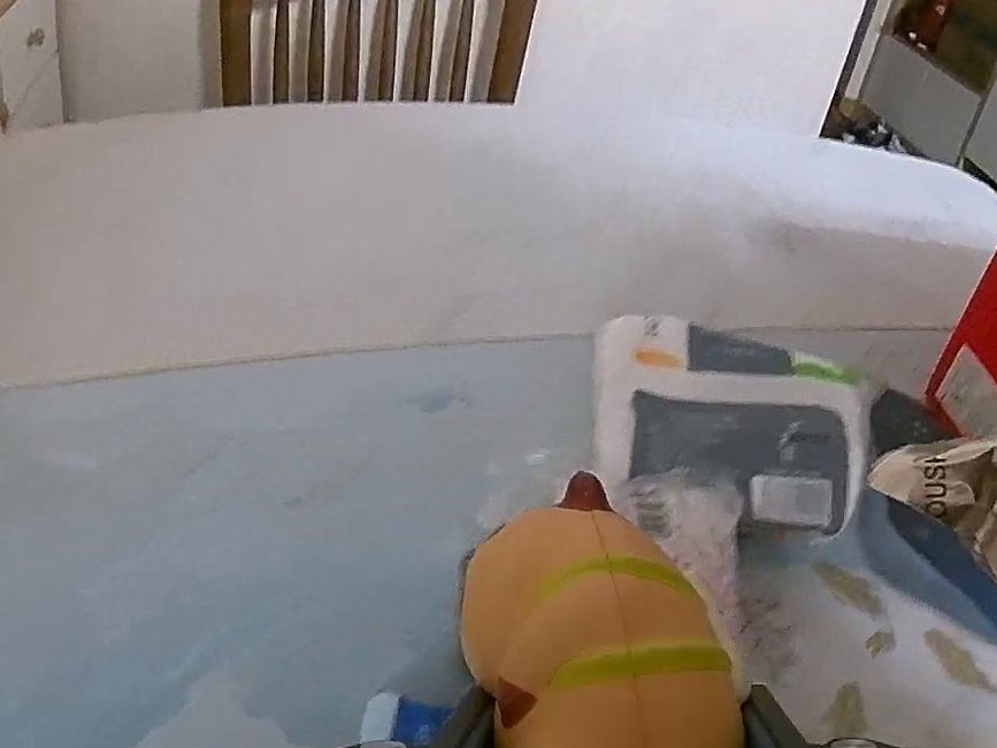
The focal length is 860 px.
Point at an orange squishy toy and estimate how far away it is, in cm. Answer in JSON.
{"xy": [610, 691], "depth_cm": 12.2}
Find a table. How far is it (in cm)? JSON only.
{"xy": [167, 472], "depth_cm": 32.2}
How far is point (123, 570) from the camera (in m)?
0.286
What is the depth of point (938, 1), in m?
2.555
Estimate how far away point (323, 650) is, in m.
0.286
